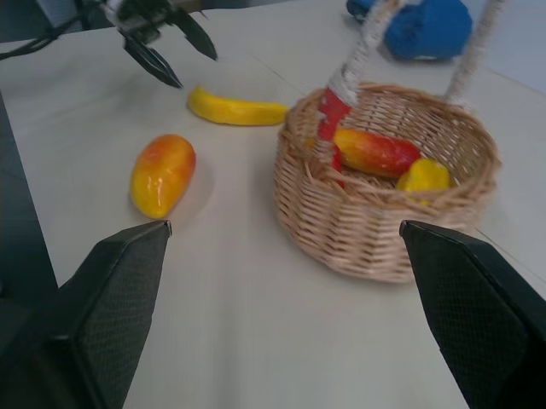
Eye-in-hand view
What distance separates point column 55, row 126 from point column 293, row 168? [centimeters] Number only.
32.6
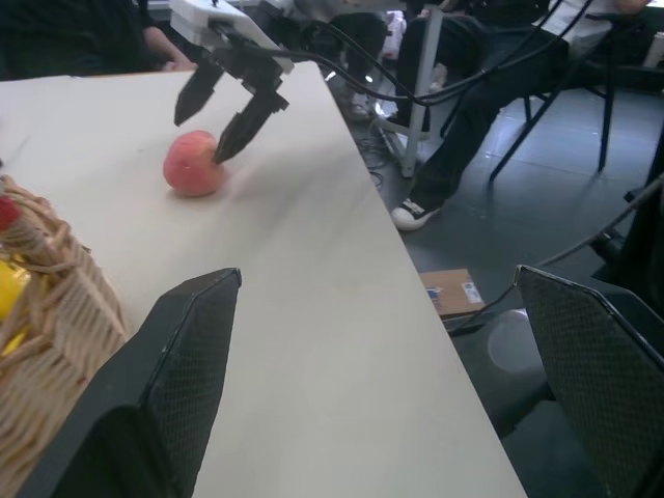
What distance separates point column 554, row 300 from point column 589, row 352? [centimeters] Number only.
1.5
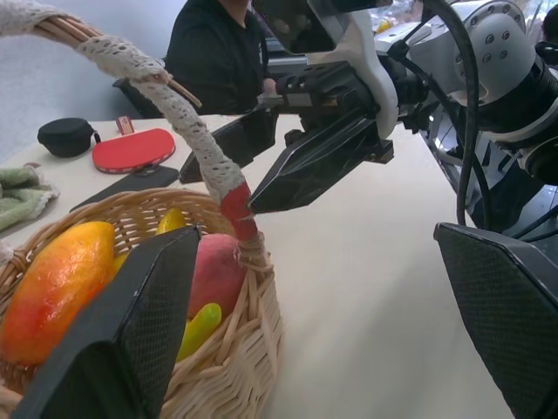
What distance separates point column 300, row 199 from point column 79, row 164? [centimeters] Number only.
64.1
